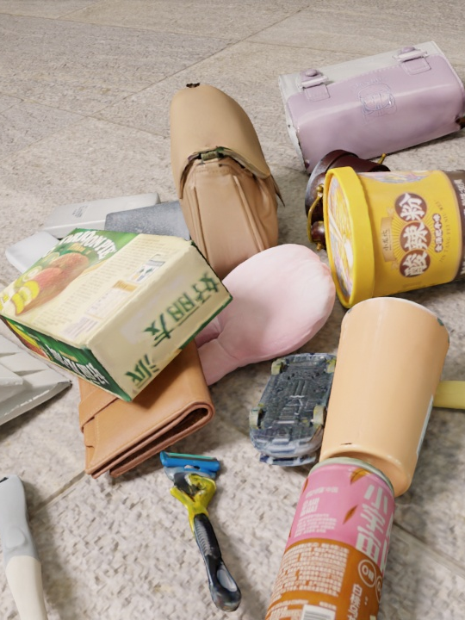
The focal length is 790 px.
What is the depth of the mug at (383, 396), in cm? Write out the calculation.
Opposite edges: (404, 299), (363, 461)
True span across the view ≈ 11.3 cm
Span in the image = √((404 − 363)² + (461 − 299)²) = 167 px
Depth = focal length × true span ÷ span in the image = 790 × 11.3 ÷ 167 = 53.5 cm
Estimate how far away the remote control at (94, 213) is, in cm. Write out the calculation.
Opposite edges: (42, 227), (160, 200)
True span across the view ≈ 14.0 cm
Span in the image = √((160 − 42)² + (227 − 200)²) = 121 px
Depth = focal length × true span ÷ span in the image = 790 × 14.0 ÷ 121 = 91.4 cm
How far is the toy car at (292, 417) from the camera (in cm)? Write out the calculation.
Opposite edges: (300, 353), (280, 466)
True span across the view ≈ 8.4 cm
Span in the image = √((300 − 280)² + (466 − 353)²) = 115 px
Depth = focal length × true span ÷ span in the image = 790 × 8.4 ÷ 115 = 57.7 cm
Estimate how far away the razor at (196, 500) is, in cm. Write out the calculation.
Opposite edges: (186, 454), (234, 611)
True span across the view ≈ 10.5 cm
Span in the image = √((234 − 186)² + (611 − 454)²) = 164 px
Depth = focal length × true span ÷ span in the image = 790 × 10.5 ÷ 164 = 50.6 cm
